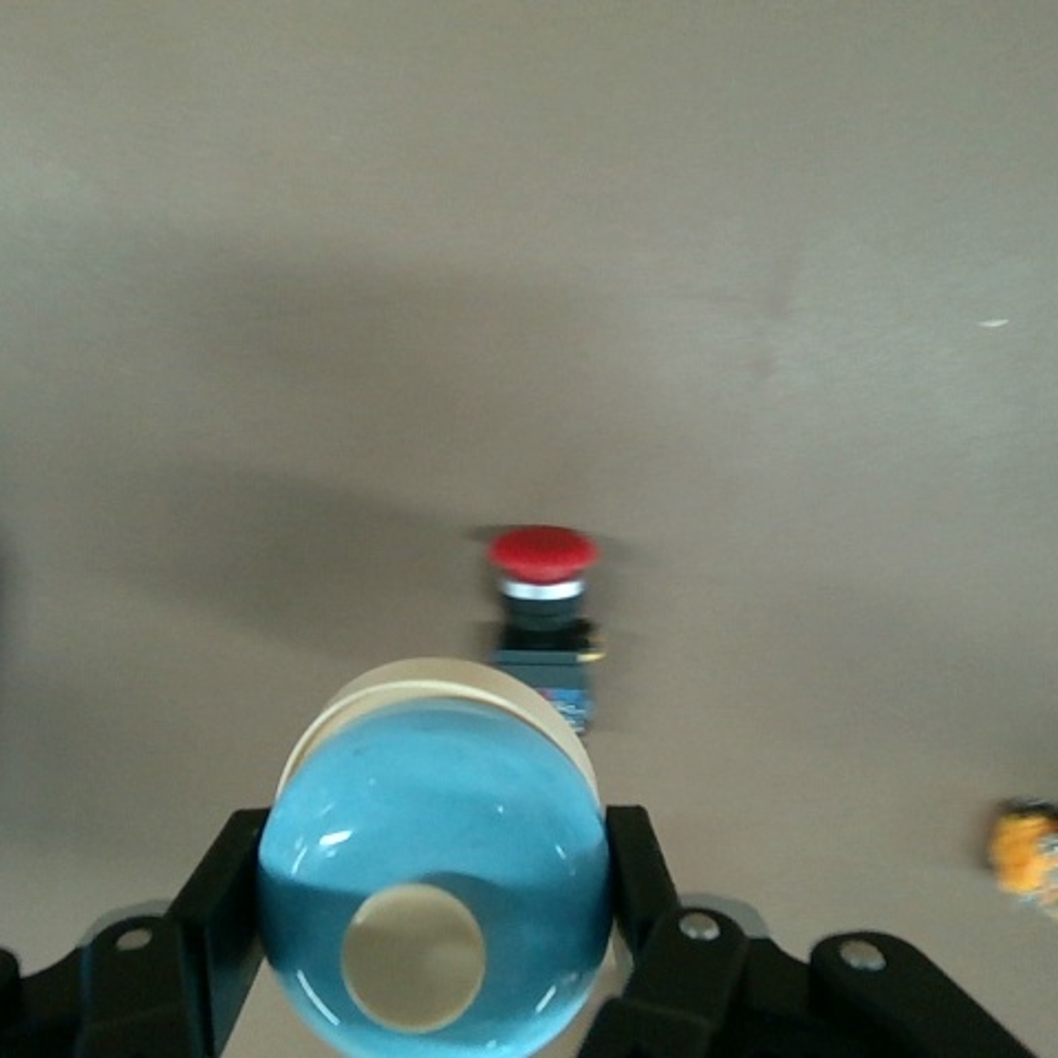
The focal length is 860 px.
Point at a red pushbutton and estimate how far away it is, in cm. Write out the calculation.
Position in the image: (536, 552)
Edges: (490, 555), (596, 555)
Size in pixels = 596 - 490 = 106 px
Physical size ≈ 3.8 cm
Depth = focal length * physical size / size in pixels = 860 * 3.8 / 106 = 30.8 cm
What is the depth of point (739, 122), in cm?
29.0
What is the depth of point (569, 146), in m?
0.296
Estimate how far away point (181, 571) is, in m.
0.344
